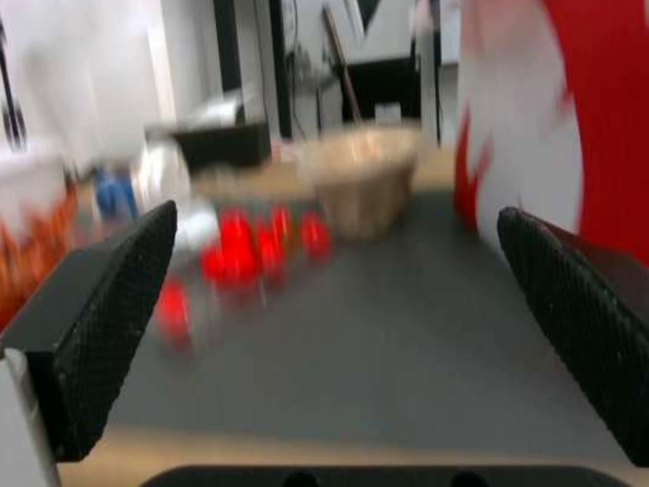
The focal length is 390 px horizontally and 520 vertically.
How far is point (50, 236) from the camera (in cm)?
43.7
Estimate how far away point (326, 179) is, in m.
0.40
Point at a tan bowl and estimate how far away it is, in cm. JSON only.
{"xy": [359, 170], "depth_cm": 39.2}
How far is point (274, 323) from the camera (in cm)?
29.8
